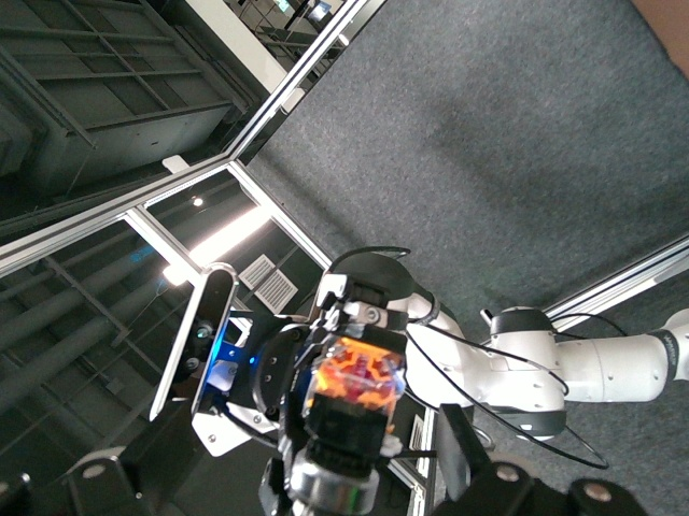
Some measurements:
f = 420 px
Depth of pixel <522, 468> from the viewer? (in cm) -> 10
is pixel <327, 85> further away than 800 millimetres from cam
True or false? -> True
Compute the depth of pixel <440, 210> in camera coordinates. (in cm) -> 148
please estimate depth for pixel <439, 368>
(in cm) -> 62
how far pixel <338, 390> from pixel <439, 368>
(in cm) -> 47
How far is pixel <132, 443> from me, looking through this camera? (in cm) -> 12
